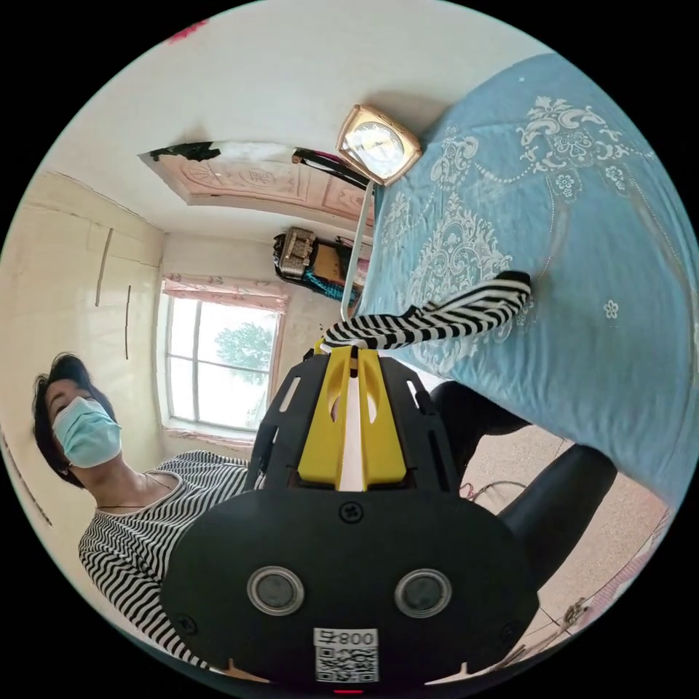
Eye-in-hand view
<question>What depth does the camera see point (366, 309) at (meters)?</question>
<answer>Approximately 1.125 m.</answer>
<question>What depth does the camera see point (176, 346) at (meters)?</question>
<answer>Approximately 3.145 m.</answer>
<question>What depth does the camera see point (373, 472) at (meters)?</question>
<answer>Approximately 0.061 m.</answer>
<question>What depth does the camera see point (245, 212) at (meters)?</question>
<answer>Approximately 1.913 m.</answer>
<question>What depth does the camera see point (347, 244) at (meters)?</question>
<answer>Approximately 2.481 m.</answer>
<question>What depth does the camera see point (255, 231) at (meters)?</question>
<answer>Approximately 2.476 m.</answer>
